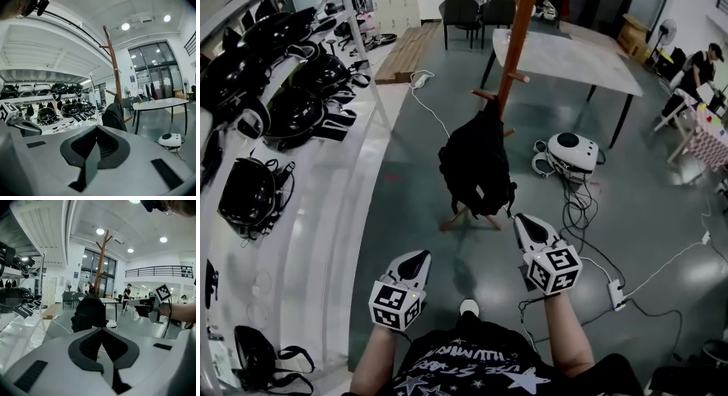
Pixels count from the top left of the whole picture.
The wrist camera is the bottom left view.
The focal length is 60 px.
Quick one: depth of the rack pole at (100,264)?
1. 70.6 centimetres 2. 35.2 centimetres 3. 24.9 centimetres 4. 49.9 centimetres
4.
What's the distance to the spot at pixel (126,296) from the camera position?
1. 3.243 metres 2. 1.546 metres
1.
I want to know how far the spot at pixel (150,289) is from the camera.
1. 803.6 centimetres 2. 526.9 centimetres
2.
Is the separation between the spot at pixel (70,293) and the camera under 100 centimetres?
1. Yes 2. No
2.
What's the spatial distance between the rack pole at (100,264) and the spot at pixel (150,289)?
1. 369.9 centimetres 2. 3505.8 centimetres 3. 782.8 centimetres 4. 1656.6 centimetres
3.
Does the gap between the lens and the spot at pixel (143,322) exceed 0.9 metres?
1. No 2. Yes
2.
